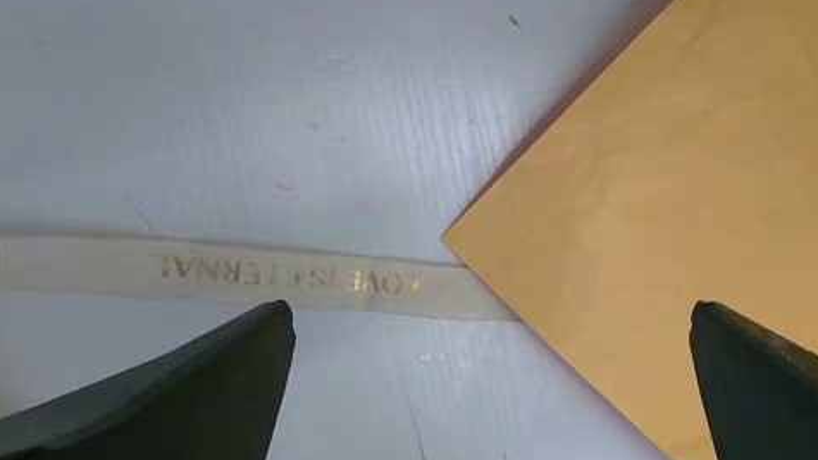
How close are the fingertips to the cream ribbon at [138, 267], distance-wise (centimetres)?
~18.9 cm
